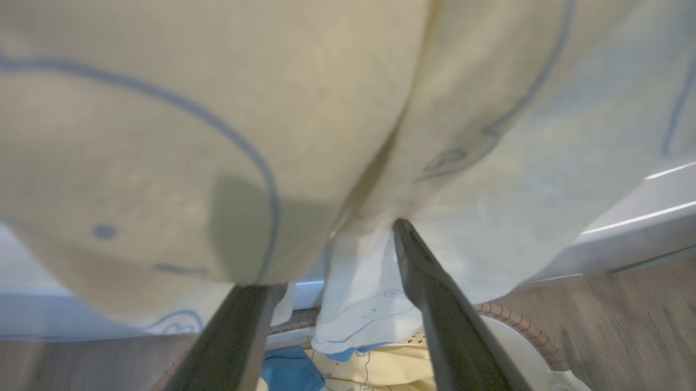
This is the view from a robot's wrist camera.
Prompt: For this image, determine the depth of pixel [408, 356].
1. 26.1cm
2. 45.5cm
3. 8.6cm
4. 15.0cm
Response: 1. 26.1cm

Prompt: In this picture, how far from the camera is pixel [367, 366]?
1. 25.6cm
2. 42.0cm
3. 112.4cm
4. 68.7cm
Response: 1. 25.6cm

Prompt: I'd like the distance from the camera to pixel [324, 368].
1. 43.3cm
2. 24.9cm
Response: 2. 24.9cm

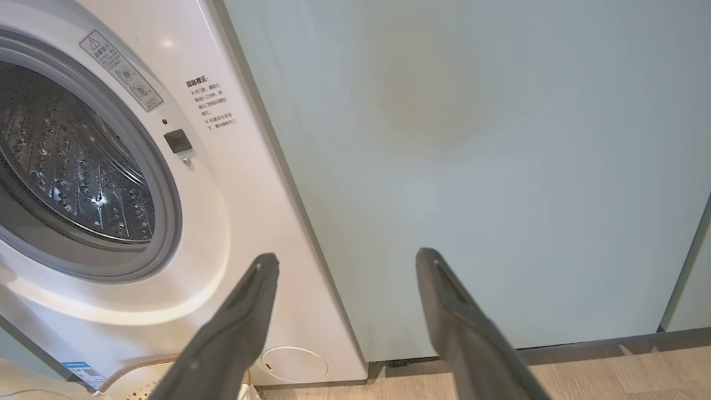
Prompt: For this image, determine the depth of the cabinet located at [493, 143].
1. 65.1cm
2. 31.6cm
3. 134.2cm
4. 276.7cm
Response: 2. 31.6cm

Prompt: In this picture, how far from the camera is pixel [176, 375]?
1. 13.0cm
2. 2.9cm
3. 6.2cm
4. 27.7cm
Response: 3. 6.2cm

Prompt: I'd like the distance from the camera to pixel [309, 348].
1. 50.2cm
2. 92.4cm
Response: 1. 50.2cm

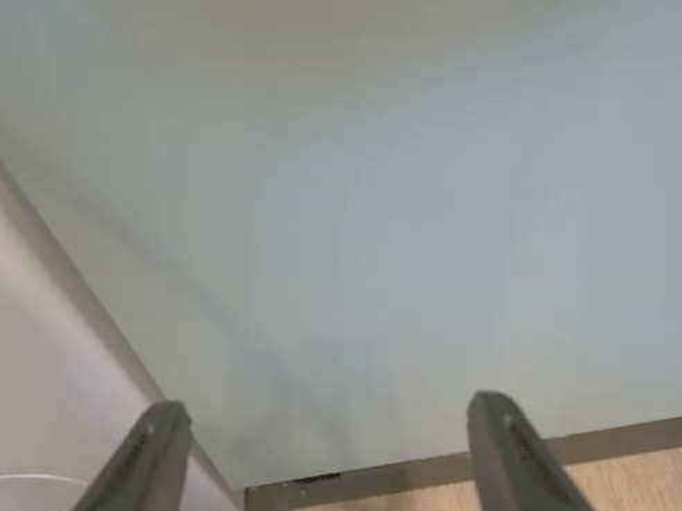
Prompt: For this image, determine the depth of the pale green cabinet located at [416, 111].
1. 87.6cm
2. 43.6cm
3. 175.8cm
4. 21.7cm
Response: 4. 21.7cm

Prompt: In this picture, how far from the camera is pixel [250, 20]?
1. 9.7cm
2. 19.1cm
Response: 2. 19.1cm

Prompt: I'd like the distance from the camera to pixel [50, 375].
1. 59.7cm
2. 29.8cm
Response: 2. 29.8cm

